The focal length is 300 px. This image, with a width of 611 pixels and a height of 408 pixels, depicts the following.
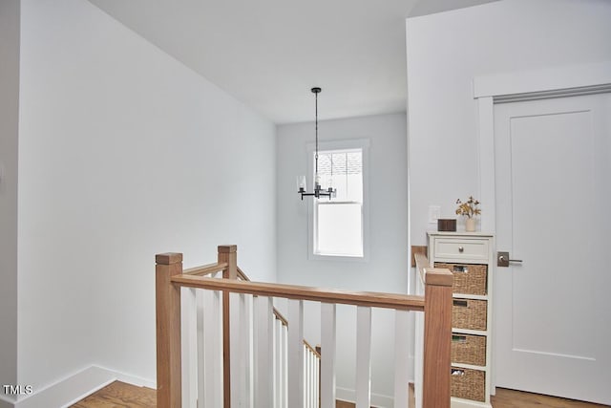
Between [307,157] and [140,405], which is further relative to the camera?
[307,157]

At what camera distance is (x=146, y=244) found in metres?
2.43

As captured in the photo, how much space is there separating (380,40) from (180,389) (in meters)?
2.73

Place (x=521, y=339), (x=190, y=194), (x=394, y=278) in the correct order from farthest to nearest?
(x=394, y=278), (x=190, y=194), (x=521, y=339)

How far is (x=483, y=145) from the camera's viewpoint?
201cm

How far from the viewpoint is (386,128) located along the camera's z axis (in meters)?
4.38

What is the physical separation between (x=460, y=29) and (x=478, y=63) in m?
0.27

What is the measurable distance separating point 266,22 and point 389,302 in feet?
7.02

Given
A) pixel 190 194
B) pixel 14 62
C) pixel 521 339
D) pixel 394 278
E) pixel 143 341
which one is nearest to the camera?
pixel 14 62

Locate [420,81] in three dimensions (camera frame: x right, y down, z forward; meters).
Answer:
(0.81, -0.86, 2.11)

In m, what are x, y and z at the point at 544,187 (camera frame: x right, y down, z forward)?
(1.53, -0.10, 1.93)

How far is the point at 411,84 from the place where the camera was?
6.97 feet

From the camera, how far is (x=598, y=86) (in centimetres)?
182

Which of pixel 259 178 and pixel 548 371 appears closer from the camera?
pixel 548 371

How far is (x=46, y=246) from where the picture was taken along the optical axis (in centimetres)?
178

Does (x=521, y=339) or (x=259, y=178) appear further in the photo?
(x=259, y=178)

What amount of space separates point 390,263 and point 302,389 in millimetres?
3301

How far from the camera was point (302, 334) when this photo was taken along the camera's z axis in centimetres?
127

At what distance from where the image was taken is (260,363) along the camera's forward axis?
1347mm

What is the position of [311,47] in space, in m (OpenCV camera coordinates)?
(0.05, -1.34, 2.58)

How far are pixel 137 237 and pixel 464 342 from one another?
7.80 feet

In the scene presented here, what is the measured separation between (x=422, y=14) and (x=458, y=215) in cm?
143

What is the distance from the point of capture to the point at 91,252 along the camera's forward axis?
2.04 m
